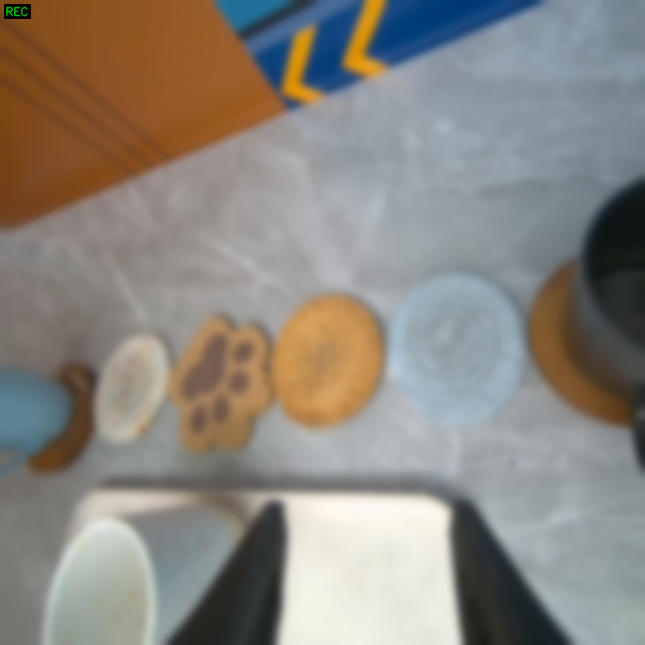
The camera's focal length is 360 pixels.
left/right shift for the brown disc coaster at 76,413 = Left: 321 mm.
